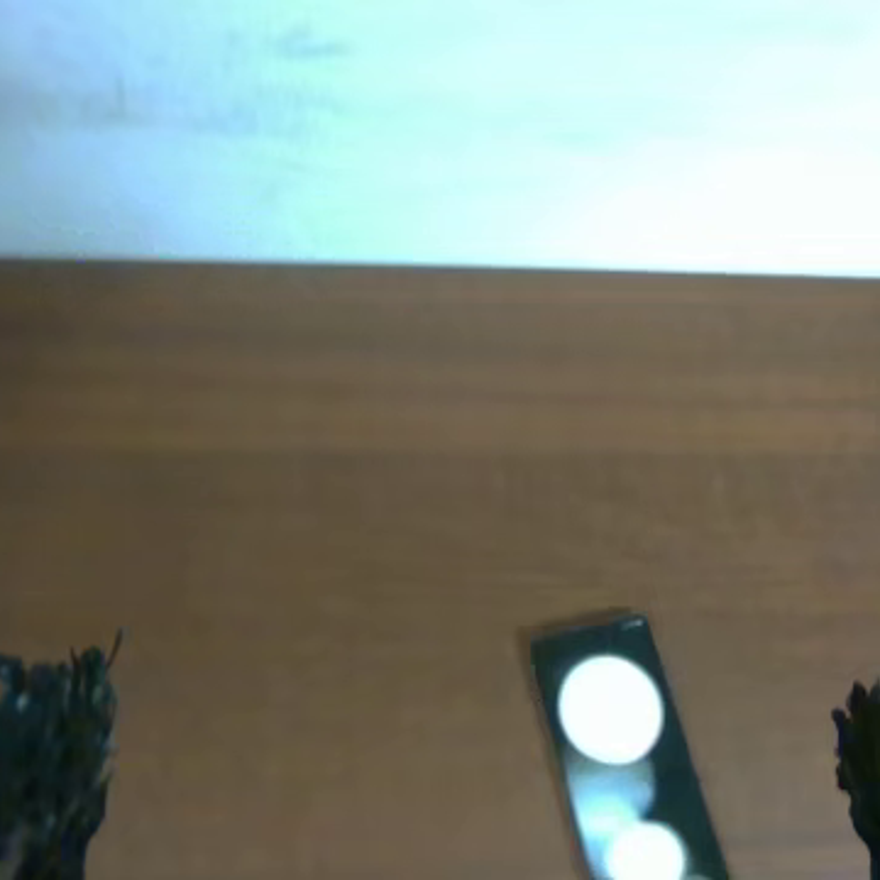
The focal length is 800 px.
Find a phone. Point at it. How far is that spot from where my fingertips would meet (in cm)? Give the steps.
Where the fingertips would meet: pixel (484, 722), depth ≈ 9.5 cm
Phone: pixel (614, 724), depth ≈ 42.5 cm
Ahead = object depth - fingertip depth = 42.5 - 9.5 = 33.0 cm
Right of the fingertips ≈ 6.6 cm
Down from the fingertips ≈ 11.8 cm
Straight-line distance = sqrt(ahead^2 + right^2 + down^2) = sqrt(33.0^2 + 6.6^2 + 11.8^2) = 35.7 cm
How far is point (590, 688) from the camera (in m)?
0.434
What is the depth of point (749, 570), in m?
0.478
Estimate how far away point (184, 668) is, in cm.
42.8
